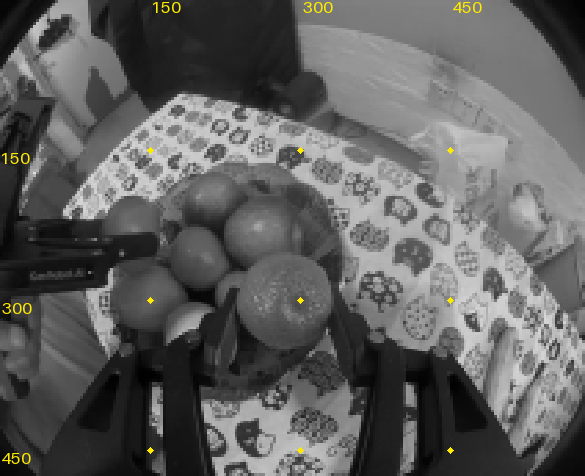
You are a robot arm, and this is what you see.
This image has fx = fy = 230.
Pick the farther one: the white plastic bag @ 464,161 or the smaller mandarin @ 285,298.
the white plastic bag
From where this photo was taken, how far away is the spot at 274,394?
about 0.162 m
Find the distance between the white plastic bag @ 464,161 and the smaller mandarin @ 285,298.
about 0.615 m
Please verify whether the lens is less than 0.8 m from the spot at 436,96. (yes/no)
yes
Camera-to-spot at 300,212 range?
about 0.220 m
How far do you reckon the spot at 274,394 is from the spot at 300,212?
about 0.172 m
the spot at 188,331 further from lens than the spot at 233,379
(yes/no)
no
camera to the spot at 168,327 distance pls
about 0.155 m
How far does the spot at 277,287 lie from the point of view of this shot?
about 0.094 m
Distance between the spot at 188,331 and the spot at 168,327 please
about 0.101 m
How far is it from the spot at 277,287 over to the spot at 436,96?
about 0.747 m
